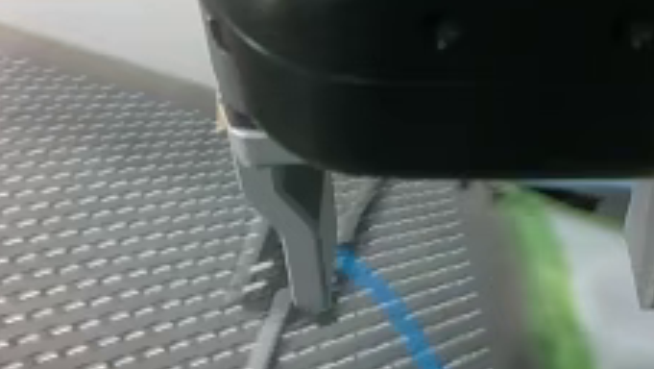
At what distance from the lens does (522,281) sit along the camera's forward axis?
22.62 inches

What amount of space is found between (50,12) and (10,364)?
0.867 metres

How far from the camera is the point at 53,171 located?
522 millimetres

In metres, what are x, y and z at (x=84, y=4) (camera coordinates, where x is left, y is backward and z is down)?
(0.298, -1.152, -0.223)

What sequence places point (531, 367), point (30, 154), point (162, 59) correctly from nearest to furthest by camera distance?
point (531, 367)
point (30, 154)
point (162, 59)

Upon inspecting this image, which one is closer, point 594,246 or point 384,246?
point 384,246

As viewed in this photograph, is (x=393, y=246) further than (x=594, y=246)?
No

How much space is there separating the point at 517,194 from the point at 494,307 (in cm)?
21.2

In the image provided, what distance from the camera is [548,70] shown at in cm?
8.1

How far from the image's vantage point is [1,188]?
48.8cm

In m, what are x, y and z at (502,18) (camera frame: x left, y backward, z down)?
(-0.016, -0.078, -0.015)

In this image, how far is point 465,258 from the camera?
58.2 cm

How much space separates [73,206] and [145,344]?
121 millimetres

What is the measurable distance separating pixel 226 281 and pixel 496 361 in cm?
15.5

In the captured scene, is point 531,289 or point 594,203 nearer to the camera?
point 531,289

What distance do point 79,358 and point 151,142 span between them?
23.7cm

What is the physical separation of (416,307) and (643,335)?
17.5 cm

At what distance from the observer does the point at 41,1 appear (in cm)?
115.2

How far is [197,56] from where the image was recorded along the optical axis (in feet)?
3.835

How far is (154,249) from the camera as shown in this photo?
0.478 m

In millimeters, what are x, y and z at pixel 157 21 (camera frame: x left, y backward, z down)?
(212, -1154, -204)

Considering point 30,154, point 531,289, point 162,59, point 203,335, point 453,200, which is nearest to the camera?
point 203,335

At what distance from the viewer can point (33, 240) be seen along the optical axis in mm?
456
